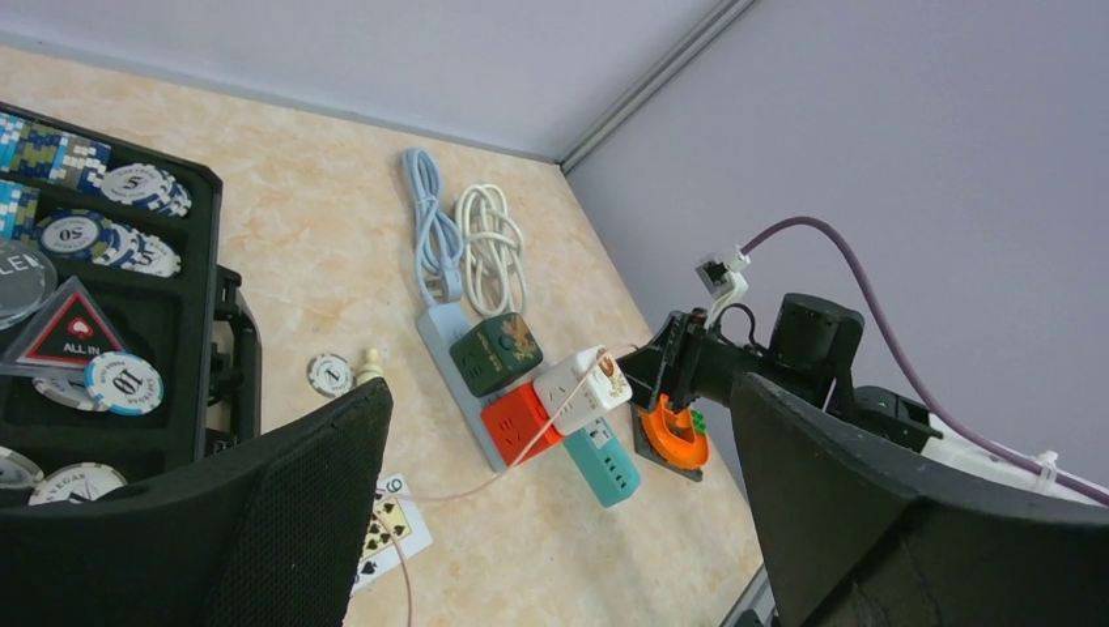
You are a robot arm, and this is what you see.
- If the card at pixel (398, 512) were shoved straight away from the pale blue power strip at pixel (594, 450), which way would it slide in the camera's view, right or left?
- Left
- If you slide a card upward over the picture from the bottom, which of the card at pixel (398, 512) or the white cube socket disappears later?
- The white cube socket
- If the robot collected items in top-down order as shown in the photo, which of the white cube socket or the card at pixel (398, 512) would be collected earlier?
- The white cube socket
